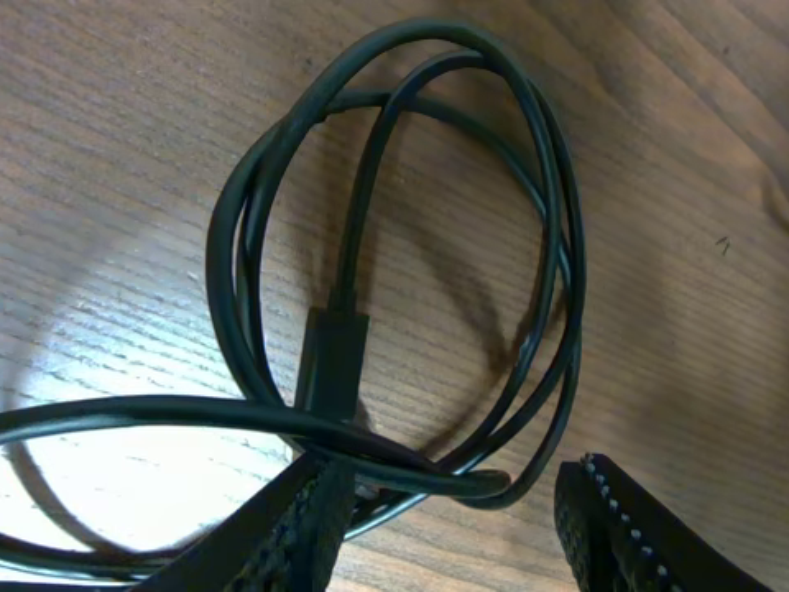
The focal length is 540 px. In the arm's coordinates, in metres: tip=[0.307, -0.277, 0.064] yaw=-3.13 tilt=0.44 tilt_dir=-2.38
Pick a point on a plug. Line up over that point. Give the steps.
Plug: at (336, 349)
Where the gripper would land: (373, 368)
Error right in the image ≈ -0.012 m
Error up in the image ≈ 0.009 m
Image right, in the arm's axes = (cos(yaw), sin(yaw)) = (cos(-3.13), sin(-3.13)) = (-1.000, -0.012)
Image up, in the arm's axes = (-sin(yaw), cos(yaw)) = (0.012, -1.000)
Move = error right · image right + error up · image up = -0.012 · (-1.000, -0.012) + 0.009 · (0.012, -1.000) = (0.012, -0.009) m
Goal = tip + move = (0.307, -0.277) + (0.012, -0.009) = (0.319, -0.286) m
Distance to move = √(0.012² + (-0.009)²) = 0.015 m
Already lined up (within 0.02 m)? 0.015 < 0.02, so yes
